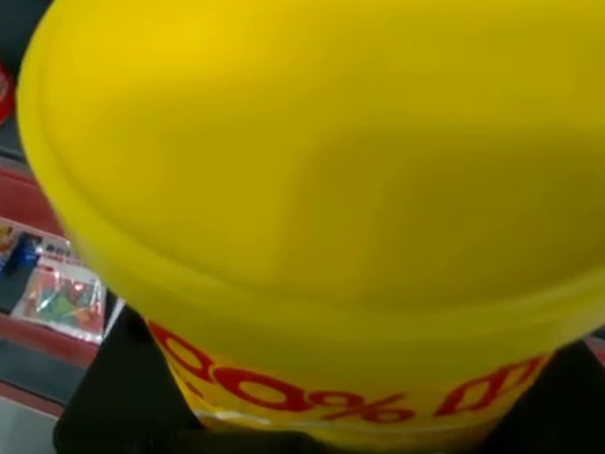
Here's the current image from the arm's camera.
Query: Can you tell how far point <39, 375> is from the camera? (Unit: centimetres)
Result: Approximately 103.7 centimetres.
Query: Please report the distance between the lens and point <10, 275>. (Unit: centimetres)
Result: Estimated at 70.4 centimetres.
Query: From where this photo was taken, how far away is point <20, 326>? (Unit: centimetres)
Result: Somewhere near 68.6 centimetres.
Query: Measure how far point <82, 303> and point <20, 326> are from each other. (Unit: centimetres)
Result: Roughly 9.1 centimetres.
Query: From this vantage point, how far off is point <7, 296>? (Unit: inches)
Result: Point <7, 296> sits about 27.2 inches away.
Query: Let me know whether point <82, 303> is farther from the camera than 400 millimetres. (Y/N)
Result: Y
